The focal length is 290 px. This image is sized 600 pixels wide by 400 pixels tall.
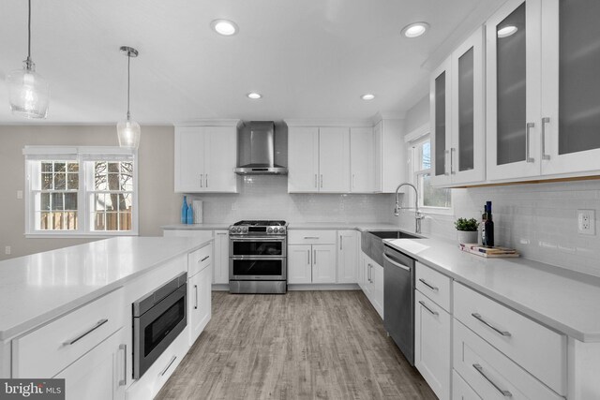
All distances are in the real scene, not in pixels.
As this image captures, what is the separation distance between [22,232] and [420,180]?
19.7 feet

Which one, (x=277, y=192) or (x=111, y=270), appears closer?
(x=111, y=270)

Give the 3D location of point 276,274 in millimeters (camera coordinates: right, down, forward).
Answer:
(-323, 1001, 3924)

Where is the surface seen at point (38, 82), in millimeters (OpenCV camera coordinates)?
(-1326, -595, 1474)

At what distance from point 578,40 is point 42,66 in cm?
366

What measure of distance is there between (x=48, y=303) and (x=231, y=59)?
2.08m

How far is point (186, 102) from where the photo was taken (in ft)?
11.5

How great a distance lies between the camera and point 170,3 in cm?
170

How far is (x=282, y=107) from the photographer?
367cm

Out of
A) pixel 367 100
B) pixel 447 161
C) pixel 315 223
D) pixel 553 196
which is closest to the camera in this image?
pixel 553 196

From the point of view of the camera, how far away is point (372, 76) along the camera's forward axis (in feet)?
8.96

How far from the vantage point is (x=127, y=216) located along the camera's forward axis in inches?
183

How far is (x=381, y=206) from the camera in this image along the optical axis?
4.59 meters

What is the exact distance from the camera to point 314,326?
2.91 m

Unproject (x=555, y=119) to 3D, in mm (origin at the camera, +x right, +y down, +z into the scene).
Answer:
(1069, -337, 1214)

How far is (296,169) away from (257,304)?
76.1 inches

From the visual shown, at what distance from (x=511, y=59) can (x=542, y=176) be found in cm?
64

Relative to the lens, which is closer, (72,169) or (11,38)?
(11,38)

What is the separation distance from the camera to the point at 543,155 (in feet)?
4.16

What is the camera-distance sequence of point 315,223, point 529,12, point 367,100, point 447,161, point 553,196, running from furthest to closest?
point 315,223
point 367,100
point 447,161
point 553,196
point 529,12

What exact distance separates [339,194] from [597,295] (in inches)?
140

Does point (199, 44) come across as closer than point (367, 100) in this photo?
Yes

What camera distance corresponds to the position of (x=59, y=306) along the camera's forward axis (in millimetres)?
976
